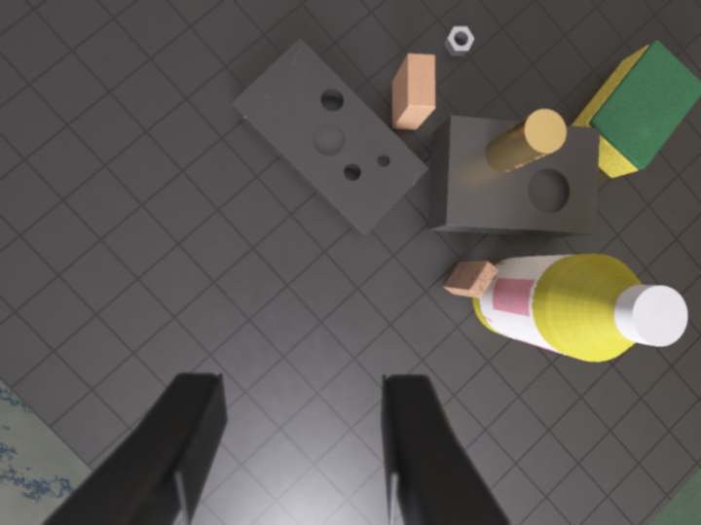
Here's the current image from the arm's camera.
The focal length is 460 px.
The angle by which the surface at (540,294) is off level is 90 degrees.
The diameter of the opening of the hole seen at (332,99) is 1.8 centimetres.
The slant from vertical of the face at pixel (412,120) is 0 degrees.
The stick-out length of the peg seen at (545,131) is 5.8 centimetres.
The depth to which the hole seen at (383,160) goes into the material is 0.7 centimetres.
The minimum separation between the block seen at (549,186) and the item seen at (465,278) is 2.5 centimetres.
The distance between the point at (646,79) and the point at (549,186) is 12.0 centimetres.
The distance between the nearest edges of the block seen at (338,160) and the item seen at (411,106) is 0.9 centimetres.
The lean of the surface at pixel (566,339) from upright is 31 degrees.
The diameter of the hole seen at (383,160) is 1.0 centimetres.
